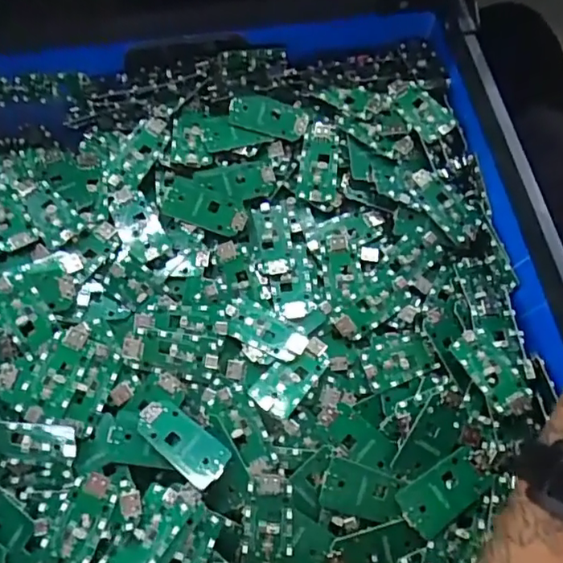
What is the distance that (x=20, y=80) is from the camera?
0.449m

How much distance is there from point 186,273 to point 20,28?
0.790 ft

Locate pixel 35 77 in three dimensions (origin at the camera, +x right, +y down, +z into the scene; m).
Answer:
(-0.208, -0.172, 0.450)

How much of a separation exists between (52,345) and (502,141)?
0.377 m

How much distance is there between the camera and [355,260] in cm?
41.4

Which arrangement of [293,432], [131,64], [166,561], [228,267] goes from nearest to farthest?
[166,561] < [293,432] < [228,267] < [131,64]

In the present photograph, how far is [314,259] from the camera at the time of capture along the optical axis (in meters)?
0.416

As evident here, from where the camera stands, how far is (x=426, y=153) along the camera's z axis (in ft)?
1.419

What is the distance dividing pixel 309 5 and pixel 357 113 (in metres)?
0.115

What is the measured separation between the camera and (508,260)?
401 millimetres

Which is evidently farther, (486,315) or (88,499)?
(486,315)

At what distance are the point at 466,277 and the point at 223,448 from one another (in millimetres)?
223

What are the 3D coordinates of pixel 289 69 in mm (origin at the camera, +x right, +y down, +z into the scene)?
(7, -186, 468)

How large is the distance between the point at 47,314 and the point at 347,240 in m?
0.226

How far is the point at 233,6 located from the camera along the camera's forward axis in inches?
18.01

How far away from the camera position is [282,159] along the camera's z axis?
1.441 ft

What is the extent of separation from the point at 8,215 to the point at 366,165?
278mm

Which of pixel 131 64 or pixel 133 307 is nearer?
pixel 133 307

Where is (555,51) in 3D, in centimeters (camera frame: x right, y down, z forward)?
(31.0, -26.1, 60.4)

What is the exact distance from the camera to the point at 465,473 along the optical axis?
13.61 inches

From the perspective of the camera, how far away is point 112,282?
1.276 feet

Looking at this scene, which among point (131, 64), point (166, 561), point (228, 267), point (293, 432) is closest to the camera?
point (166, 561)
